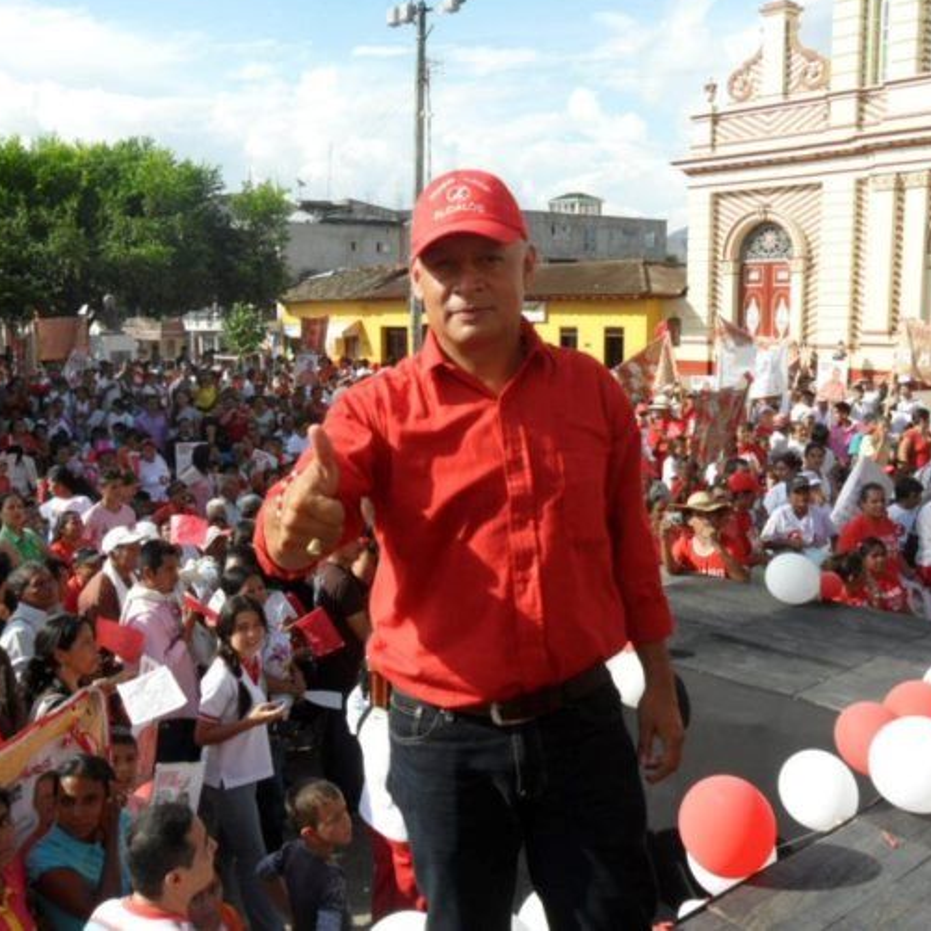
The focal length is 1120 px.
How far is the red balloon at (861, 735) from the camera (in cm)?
435.2
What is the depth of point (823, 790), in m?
4.086
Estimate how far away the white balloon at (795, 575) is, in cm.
654.7
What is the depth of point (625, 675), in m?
5.027
